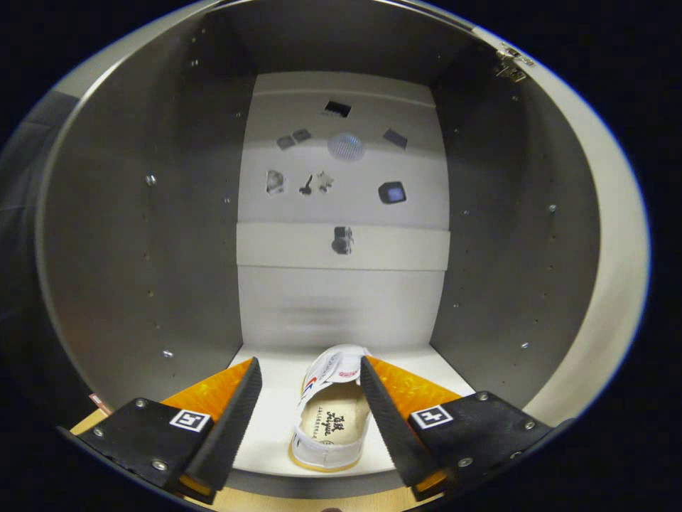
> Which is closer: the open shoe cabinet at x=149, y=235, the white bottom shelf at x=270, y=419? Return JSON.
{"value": "open shoe cabinet"}
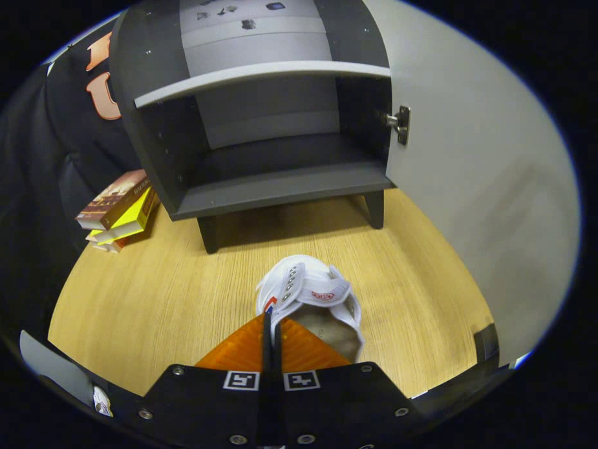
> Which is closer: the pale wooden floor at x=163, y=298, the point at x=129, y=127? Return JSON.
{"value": "point at x=129, y=127"}
